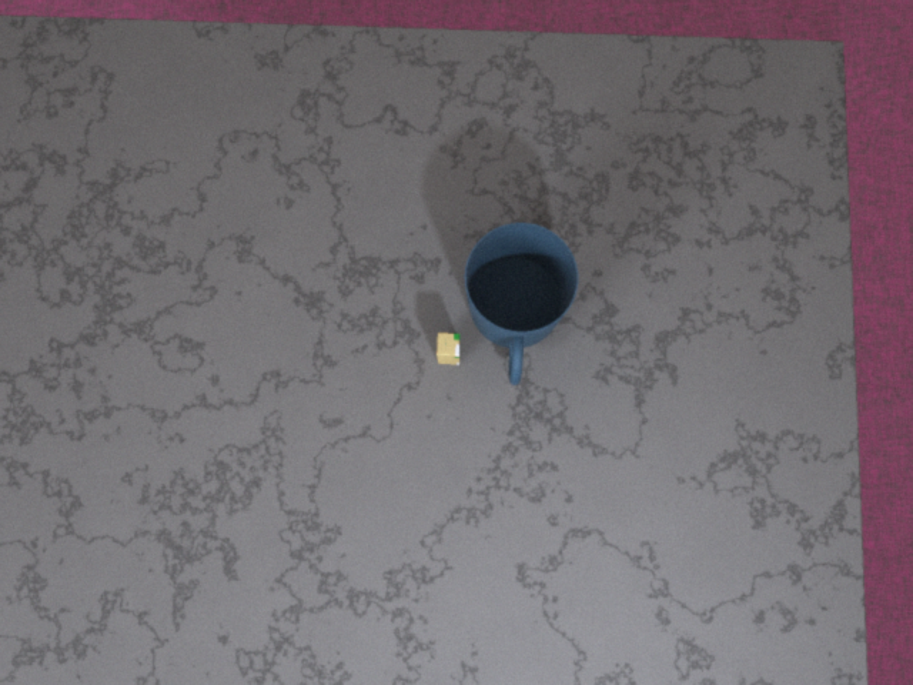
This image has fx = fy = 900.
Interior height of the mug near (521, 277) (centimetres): 9.6
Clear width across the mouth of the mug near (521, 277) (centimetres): 9.5
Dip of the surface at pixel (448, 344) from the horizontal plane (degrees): 0
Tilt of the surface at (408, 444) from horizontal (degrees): 0
